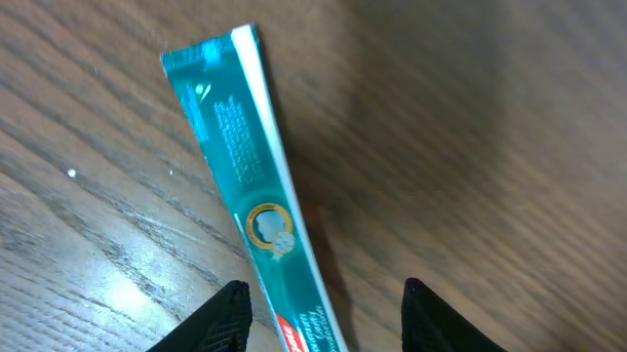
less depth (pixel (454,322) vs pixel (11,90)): pixel (454,322)
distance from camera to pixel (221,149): 11.2 cm
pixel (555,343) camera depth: 15.3 cm
